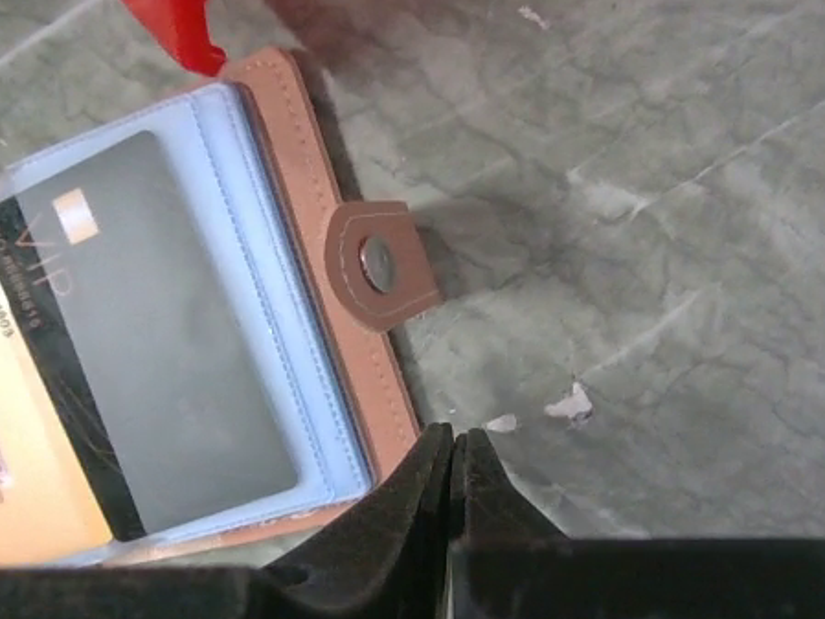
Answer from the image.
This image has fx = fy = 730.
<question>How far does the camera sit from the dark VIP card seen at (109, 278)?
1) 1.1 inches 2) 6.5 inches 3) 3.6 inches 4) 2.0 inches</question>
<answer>2)</answer>
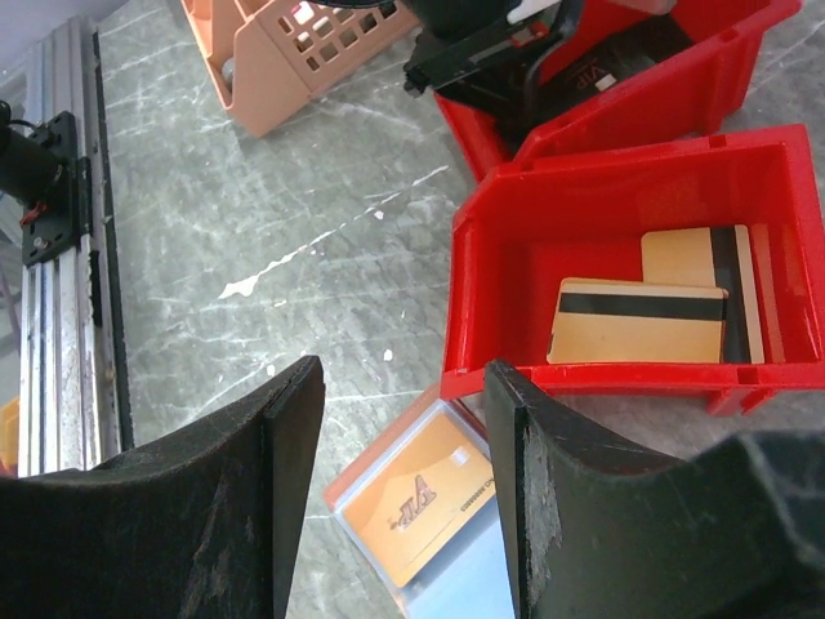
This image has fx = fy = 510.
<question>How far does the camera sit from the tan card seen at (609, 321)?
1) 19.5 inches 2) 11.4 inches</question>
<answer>2)</answer>
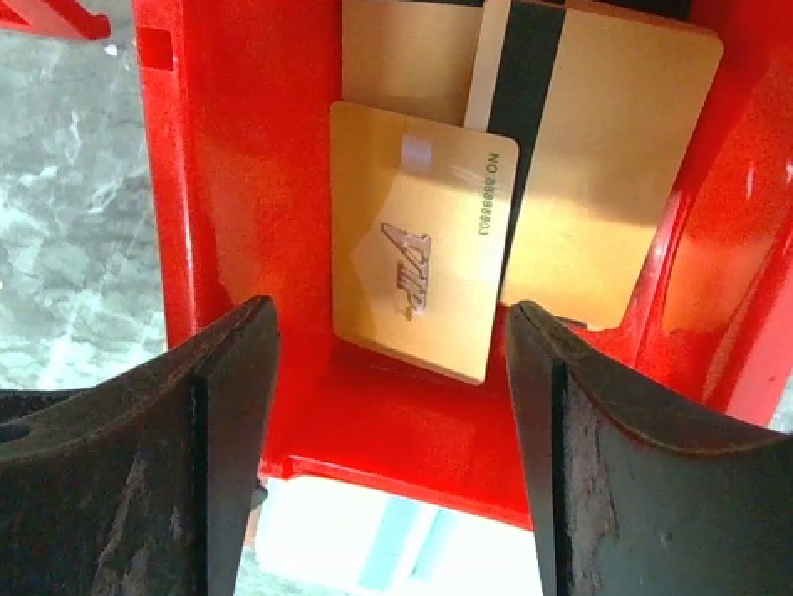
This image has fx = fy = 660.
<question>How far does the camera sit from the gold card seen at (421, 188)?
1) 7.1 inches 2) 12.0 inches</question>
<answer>1)</answer>
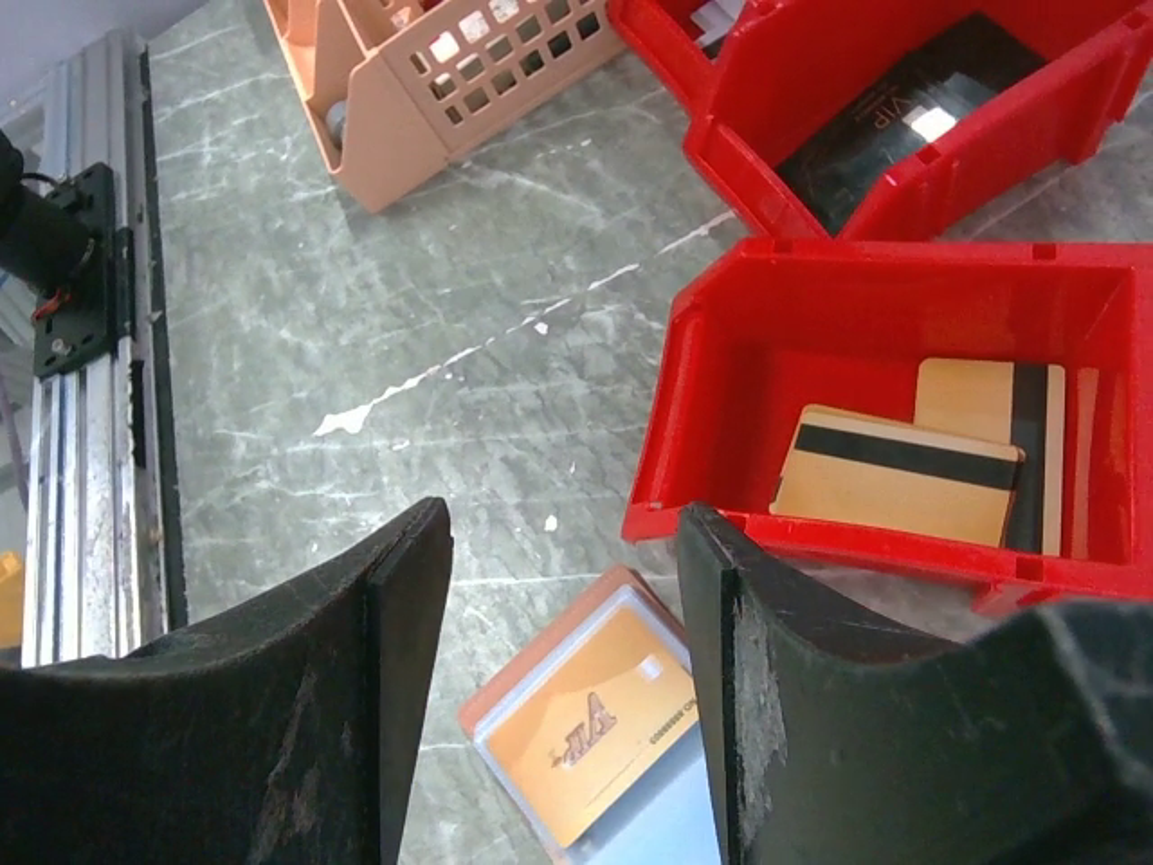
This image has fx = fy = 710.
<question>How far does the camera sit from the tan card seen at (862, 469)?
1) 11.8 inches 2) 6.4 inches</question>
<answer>1)</answer>
